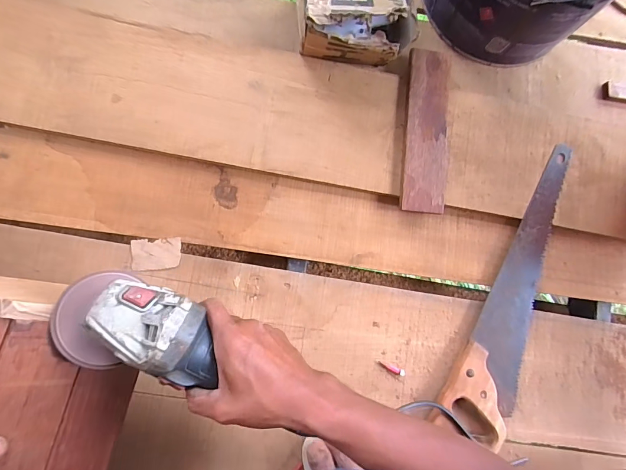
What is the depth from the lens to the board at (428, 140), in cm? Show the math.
Edge pixels: (433, 50), (422, 213)
True size across the view ≈ 24.9 cm
Size in the image = √((433 - 422)² + (213 - 50)²) = 163 px
Focal length ≈ 360 px
Distance = focal length · true size / size in the image = 360 · 24.9 / 163 = 55.0 cm
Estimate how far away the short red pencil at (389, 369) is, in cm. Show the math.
Edge pixels: (376, 362), (405, 374)
True size across the view ≈ 4.5 cm
Size in the image = √((405 - 376)² + (374 - 362)²) = 31 px
Distance = focal length · true size / size in the image = 360 · 4.5 / 31 = 52.3 cm
